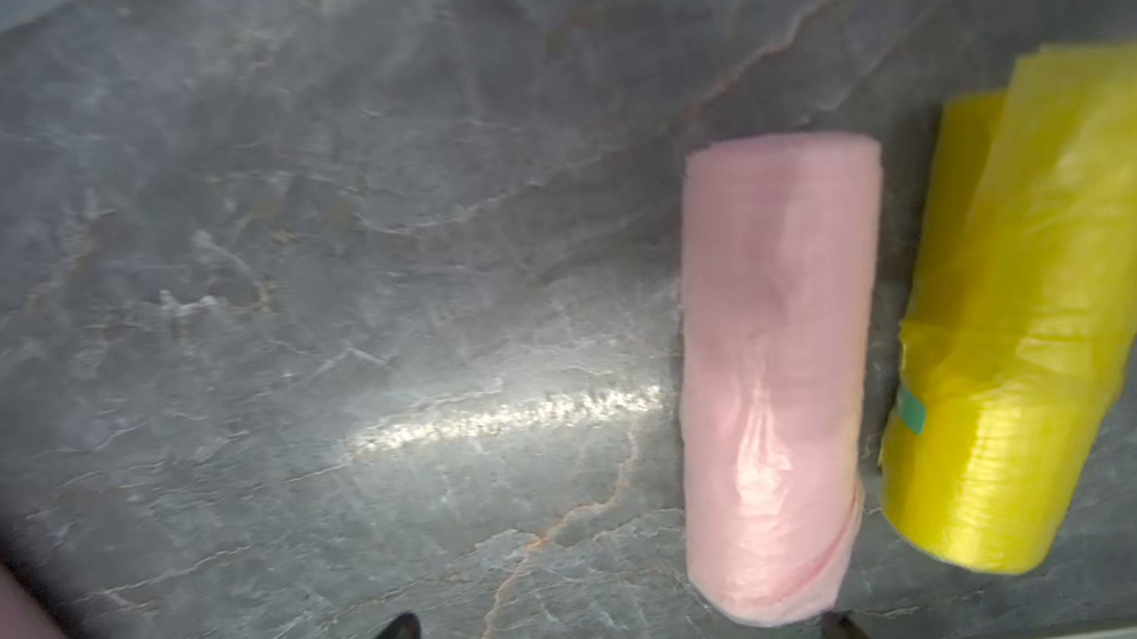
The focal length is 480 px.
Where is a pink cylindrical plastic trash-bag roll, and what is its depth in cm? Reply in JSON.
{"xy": [779, 196], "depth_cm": 11.0}
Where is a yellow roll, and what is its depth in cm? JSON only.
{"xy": [1072, 163], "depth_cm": 10.4}
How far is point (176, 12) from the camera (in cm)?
13.0
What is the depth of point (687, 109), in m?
0.141
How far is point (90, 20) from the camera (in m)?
0.130
